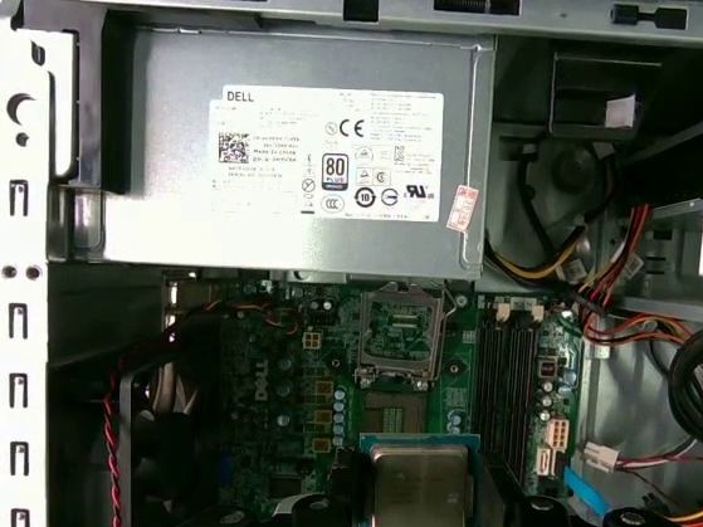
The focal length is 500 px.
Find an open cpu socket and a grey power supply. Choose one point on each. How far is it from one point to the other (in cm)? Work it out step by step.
Open cpu socket: pixel (401, 330), depth ≈ 31.3 cm
Grey power supply: pixel (289, 151), depth ≈ 16.6 cm
Gap in the image plane ≈ 7.6 cm
Depth gap = 31.3 − 16.6 = 14.7 cm
Total distance = √(gap in the image plane² + depth gap²) = √(7.6² + 14.7²) = 16.5 cm
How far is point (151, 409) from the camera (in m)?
0.210
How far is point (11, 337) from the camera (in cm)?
15.4
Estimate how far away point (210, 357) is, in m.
0.255
